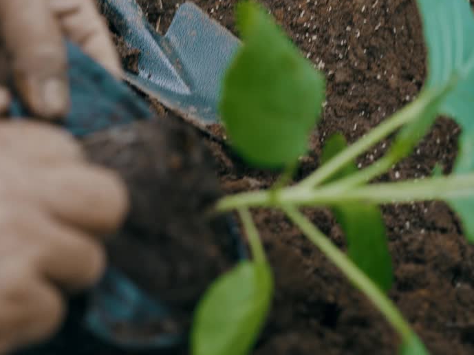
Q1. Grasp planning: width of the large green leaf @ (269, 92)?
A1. The large green leaf @ (269, 92) has a width of 4.0 centimetres.

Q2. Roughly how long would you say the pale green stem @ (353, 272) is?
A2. The longest measurement of the pale green stem @ (353, 272) is around 7.4 centimetres.

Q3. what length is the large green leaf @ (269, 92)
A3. The maximum extent of the large green leaf @ (269, 92) is roughly 6.4 centimetres.

